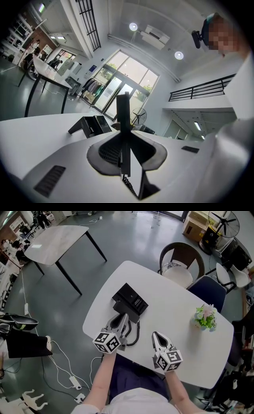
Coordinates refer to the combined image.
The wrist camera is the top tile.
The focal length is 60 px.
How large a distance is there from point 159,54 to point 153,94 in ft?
9.917

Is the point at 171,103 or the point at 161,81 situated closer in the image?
the point at 171,103

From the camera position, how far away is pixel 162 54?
3.146 meters

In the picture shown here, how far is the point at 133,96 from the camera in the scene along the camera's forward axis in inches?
140.96

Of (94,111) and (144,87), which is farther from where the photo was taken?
(144,87)

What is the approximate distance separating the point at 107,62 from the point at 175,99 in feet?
16.480

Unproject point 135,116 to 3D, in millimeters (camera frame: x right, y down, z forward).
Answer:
(521, 836, 3232)

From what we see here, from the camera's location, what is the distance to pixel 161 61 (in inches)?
137.32

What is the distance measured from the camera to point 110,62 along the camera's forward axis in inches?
143.21

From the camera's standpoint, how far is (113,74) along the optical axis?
11.484 ft

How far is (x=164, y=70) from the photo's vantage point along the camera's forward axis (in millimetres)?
3638

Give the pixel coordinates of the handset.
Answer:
[124,119]

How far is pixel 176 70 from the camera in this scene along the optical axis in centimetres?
330.8

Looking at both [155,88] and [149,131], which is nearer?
[149,131]

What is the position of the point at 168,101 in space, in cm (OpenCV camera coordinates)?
(267.8, 2.5, 337.2)

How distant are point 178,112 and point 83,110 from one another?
203.83 inches

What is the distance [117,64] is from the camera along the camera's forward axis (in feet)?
12.085

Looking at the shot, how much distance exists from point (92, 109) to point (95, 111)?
285 mm
